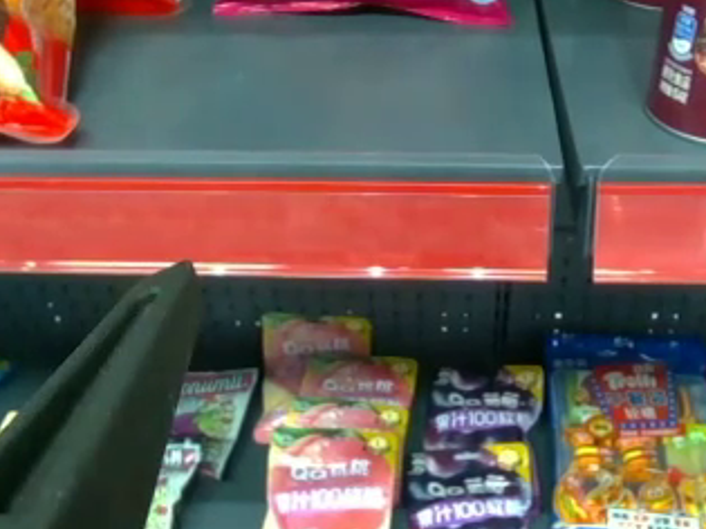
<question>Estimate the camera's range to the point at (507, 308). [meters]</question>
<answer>0.729 meters</answer>
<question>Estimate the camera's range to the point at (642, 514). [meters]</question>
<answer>0.573 meters</answer>
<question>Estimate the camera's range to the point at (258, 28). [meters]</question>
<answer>0.438 meters</answer>
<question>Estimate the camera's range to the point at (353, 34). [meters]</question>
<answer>0.422 meters</answer>
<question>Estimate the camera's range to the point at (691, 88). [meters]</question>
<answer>0.305 meters</answer>
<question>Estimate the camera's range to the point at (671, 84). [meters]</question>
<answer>0.313 meters</answer>
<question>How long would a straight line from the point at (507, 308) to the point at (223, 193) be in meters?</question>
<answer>0.468 meters</answer>
